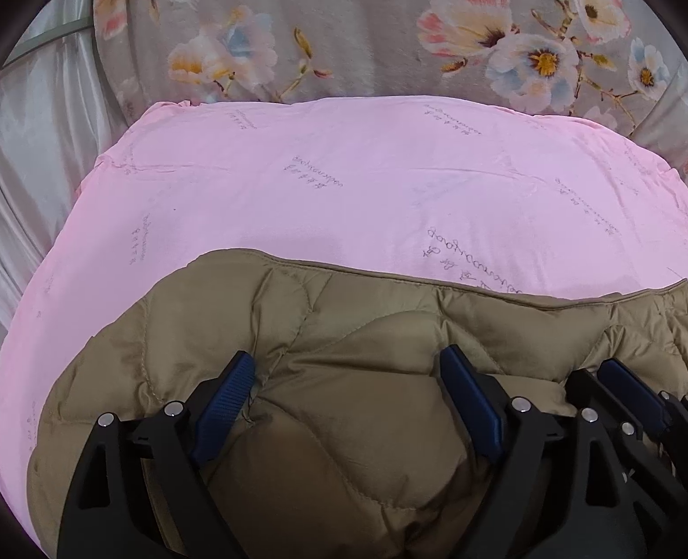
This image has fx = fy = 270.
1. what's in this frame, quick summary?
A puffy olive-tan quilted item lies on a pink sheet with faint printed writing, with floral fabric behind it and black robot gripper parts in front.
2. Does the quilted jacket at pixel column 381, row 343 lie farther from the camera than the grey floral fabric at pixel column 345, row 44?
no
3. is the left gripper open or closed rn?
The left gripper is open.
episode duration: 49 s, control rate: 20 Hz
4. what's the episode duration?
49 s
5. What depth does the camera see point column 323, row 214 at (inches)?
roughly 9.7 inches
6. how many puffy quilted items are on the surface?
There is one puffy quilted item.
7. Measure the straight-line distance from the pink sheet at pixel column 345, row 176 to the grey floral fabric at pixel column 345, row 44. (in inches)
roughly 12.5 inches
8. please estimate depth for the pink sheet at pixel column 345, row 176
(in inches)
roughly 11.3 inches
